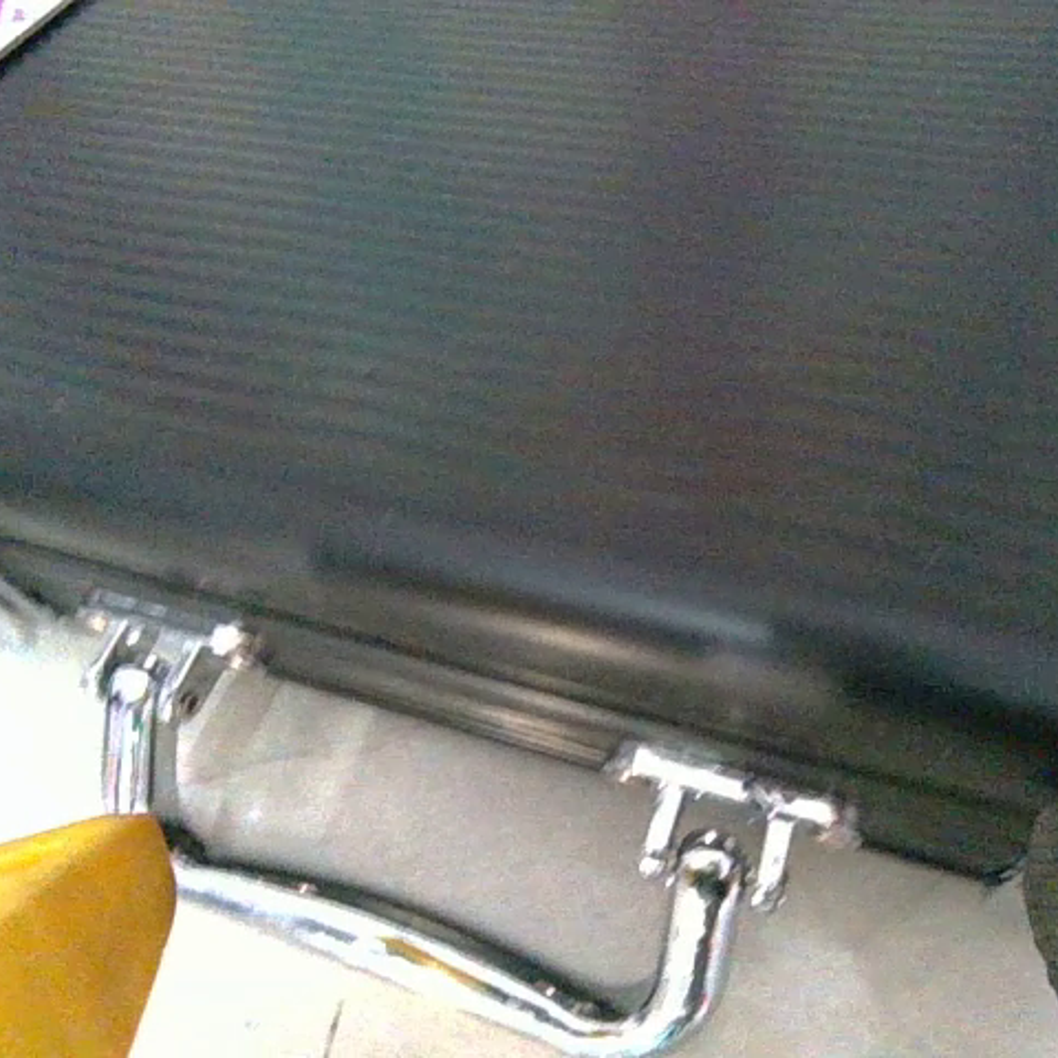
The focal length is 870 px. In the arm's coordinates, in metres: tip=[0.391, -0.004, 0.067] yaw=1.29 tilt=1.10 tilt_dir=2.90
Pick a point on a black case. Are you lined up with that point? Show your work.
Black case: at (598, 331)
Where the gripper would land if lowered straight down: (626, 955)
Error right in the picture ~ 0.001 m
Error up in the picture ~ 0.067 m
Picture right, in the arm's axes = (cos(yaw), sin(yaw)) = (cos(1.29), sin(1.29)) = (0.277, 0.961)
Picture up, in the arm's axes = (-sin(yaw), cos(yaw)) = (-0.961, 0.277)
Move = error right * picture right + error up * picture up = 0.001 * (0.277, 0.961) + 0.067 * (-0.961, 0.277) = (-0.064, 0.020) m
Target = tip + move = (0.391, -0.004) + (-0.064, 0.020) = (0.327, 0.016) m
Distance to move = sqrt((-0.064)**2 + 0.020**2) = 0.067 m
Lined up (within 0.02 m)? 0.067 >= 0.02, so no
